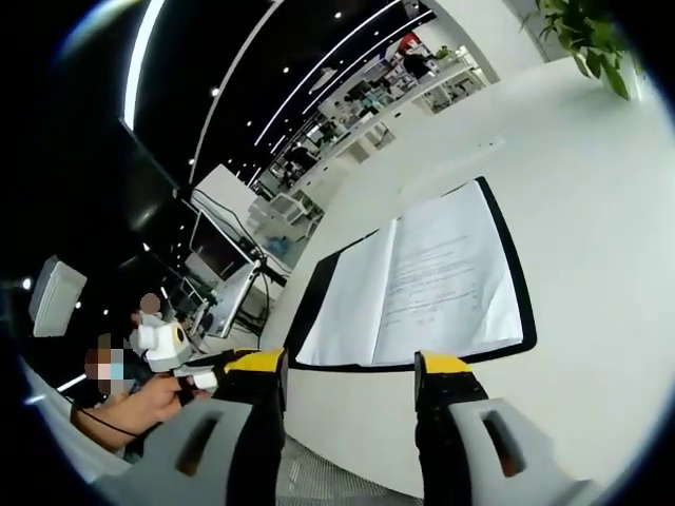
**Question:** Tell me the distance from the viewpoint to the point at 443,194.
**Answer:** 15.6 inches, roughly.

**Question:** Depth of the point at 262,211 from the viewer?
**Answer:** Approximately 146.6 inches.

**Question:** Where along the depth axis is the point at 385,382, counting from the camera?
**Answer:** 9.5 inches, roughly.

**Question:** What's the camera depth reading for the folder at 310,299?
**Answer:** 21.0 inches, roughly.

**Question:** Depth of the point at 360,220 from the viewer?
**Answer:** Estimated at 24.8 inches.

